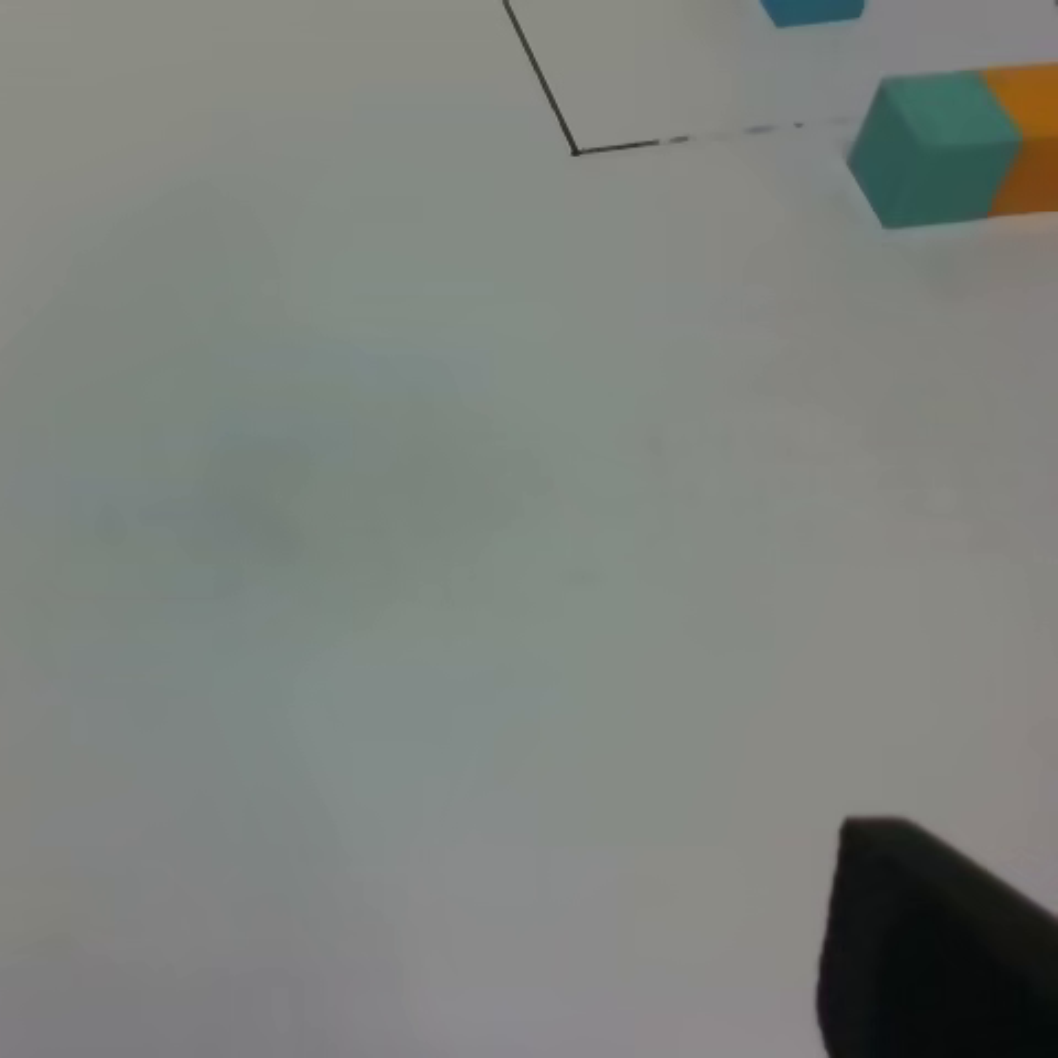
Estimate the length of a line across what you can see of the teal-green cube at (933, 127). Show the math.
True size ≈ 5.6 cm
Edge pixels: (929, 74), (941, 222)
Size in pixels = √((941 - 929)² + (222 - 74)²) = 148 px
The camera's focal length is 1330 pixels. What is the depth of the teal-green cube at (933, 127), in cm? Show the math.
Distance from the camera = focal length · true size / size in pixels = 1330 · 5.6 / 148 = 50.3 cm
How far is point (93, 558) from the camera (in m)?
0.413
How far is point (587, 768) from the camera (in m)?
0.383
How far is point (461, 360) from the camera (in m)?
0.473
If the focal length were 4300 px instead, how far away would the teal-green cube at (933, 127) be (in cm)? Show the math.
Distance from the camera = focal length · true size / size in pixels = 4300 · 5.6 / 148 = 162.7 cm
